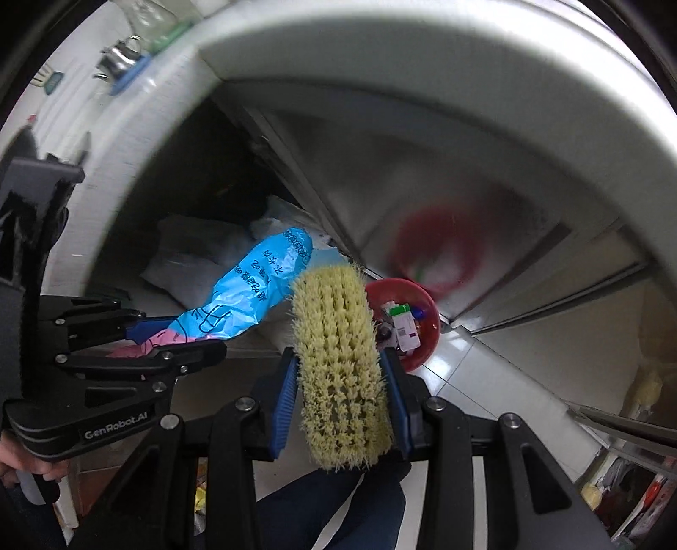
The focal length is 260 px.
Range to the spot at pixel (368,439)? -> About 8.7cm.
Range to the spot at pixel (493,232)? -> About 17.2cm.
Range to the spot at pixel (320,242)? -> About 56.4cm.
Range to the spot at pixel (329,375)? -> About 10.4cm.
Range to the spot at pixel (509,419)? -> About 6.3cm.
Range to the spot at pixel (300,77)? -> About 12.1cm.
